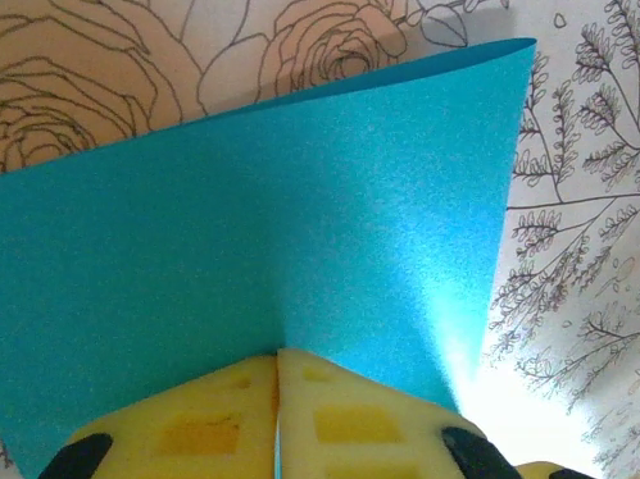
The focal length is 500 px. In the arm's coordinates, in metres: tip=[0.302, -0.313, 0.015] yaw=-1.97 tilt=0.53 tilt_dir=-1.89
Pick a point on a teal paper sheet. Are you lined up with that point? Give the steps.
Teal paper sheet: pixel (322, 220)
Where the gripper would land: (275, 375)
Offset right in the image ≈ 0.008 m
Offset up in the image ≈ 0.032 m
Image right, in the arm's axes = (cos(yaw), sin(yaw)) = (cos(-1.97), sin(-1.97)) = (-0.389, -0.921)
Image up, in the arm's axes = (-sin(yaw), cos(yaw)) = (0.921, -0.389)
Move = offset right × image right + offset up × image up = 0.008 × (-0.389, -0.921) + 0.032 × (0.921, -0.389) = (0.026, -0.020) m
Goal = tip + move = (0.302, -0.313) + (0.026, -0.020) = (0.328, -0.333) m
Length of the move = √(0.026² + (-0.020)²) = 0.033 m
Lined up (within 0.02 m)? 0.033 ≥ 0.02, so no
